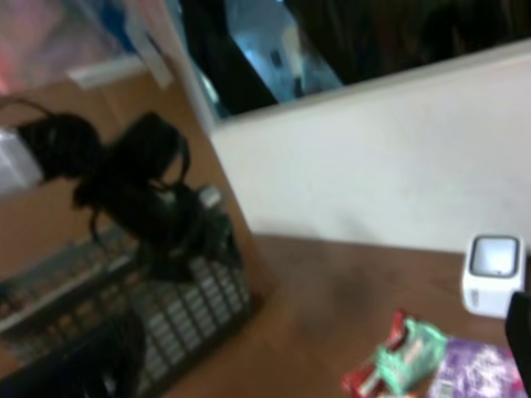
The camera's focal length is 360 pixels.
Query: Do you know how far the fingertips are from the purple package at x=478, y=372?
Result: about 41.4 centimeters
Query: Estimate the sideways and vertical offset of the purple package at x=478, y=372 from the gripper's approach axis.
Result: 19.0 centimeters to the right and 29.1 centimeters down
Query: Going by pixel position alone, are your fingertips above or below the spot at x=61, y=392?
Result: above
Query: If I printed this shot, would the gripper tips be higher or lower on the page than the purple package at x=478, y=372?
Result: higher
